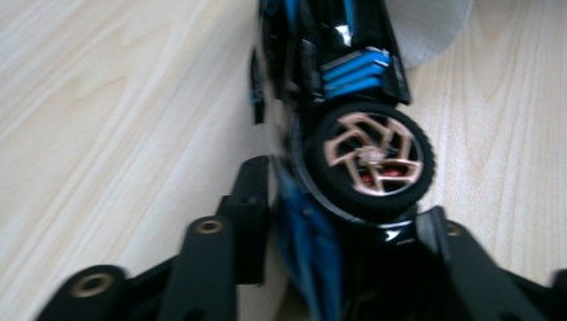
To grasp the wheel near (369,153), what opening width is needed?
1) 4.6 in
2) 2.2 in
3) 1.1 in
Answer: 3
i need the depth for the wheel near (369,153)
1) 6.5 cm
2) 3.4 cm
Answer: 1
